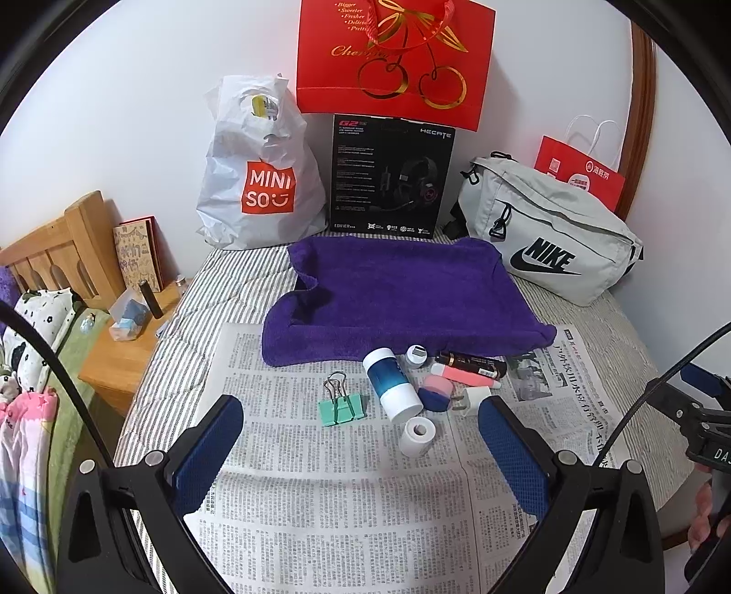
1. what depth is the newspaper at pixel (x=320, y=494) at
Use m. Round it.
0.21
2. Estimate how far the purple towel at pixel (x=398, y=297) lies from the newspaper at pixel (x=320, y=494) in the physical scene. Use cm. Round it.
28
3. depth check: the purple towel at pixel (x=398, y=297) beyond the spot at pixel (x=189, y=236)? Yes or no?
No.
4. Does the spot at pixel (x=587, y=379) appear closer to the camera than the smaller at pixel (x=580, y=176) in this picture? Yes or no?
Yes.
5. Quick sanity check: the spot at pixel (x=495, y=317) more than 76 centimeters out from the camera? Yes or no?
No.
